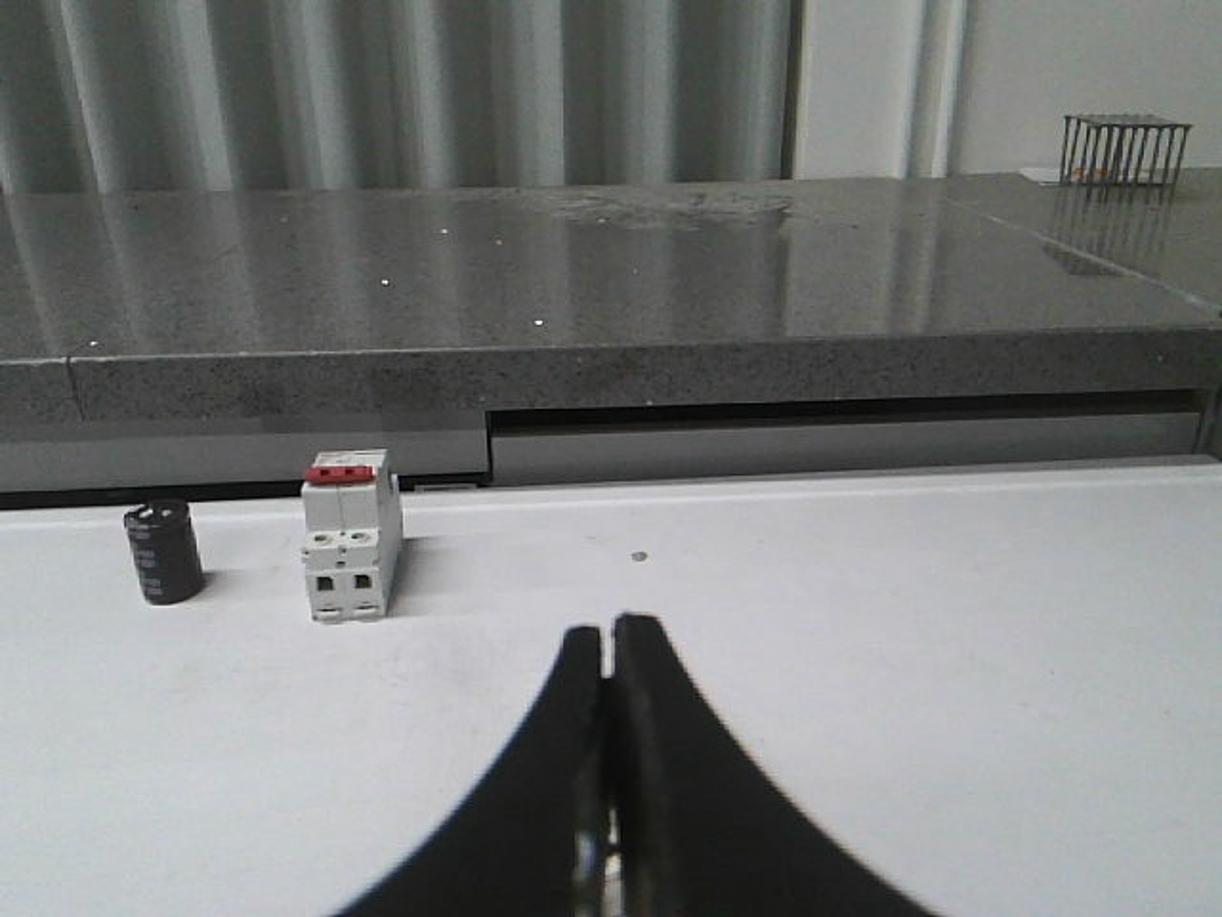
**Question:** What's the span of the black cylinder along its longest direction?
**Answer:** 0.052 m.

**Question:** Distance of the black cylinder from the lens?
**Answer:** 0.467 m.

